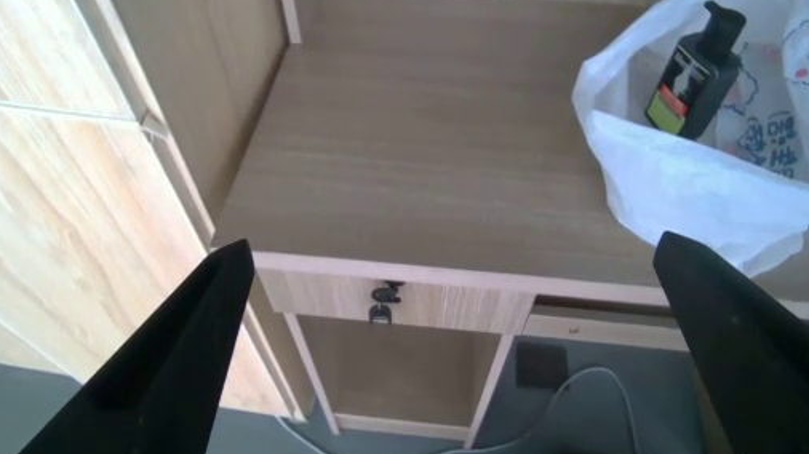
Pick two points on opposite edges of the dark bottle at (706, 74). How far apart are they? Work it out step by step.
Real size ~ 6.4 cm
Edges: (671, 56), (730, 86)
Apparent size = sqrt((730 - 671)**2 + (86 - 56)**2) = 66 px
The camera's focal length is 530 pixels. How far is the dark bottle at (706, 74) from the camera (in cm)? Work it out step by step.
Distance from the camera = focal length * real size / apparent size = 530 * 6.4 / 66 = 51.4 cm
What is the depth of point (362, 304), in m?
0.576
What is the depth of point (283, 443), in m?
1.111
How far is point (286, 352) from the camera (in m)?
0.907
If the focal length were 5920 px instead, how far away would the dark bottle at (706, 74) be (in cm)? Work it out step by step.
Distance from the camera = focal length * real size / apparent size = 5920 * 6.4 / 66 = 574.1 cm
